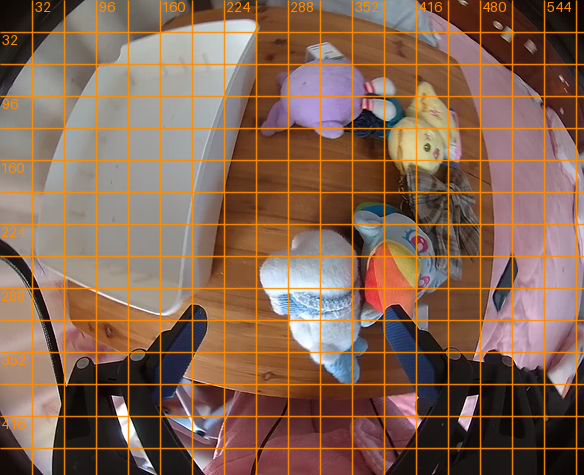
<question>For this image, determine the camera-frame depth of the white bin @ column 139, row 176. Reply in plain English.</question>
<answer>Relative to the camera, the white bin @ column 139, row 176 sits at a depth of 24.6 cm.</answer>
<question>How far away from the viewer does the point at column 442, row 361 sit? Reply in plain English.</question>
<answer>The depth of the point at column 442, row 361 is 6.2 cm.</answer>
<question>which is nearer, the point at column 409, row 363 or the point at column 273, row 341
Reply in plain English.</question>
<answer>The nearer to the camera, of the point at column 409, row 363 and the point at column 273, row 341, is the point at column 409, row 363.</answer>
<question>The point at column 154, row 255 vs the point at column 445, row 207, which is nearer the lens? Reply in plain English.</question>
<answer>Of the point at column 154, row 255 and the point at column 445, row 207, the lower depth value goes to the point at column 445, row 207.</answer>
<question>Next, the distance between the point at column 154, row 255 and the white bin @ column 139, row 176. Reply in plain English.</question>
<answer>The point at column 154, row 255 and the white bin @ column 139, row 176 sit about 11.4 cm from each other.</answer>
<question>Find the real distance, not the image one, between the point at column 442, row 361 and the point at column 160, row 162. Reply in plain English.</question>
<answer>The point at column 160, row 162 lies at a distance from the point at column 442, row 361 of about 33.5 cm.</answer>
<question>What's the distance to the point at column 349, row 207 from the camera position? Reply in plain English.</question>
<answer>The point at column 349, row 207 is at a depth of 24.3 cm.</answer>
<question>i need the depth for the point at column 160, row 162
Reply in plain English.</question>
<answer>Measured from the camera, the point at column 160, row 162 is 24.8 cm away.</answer>
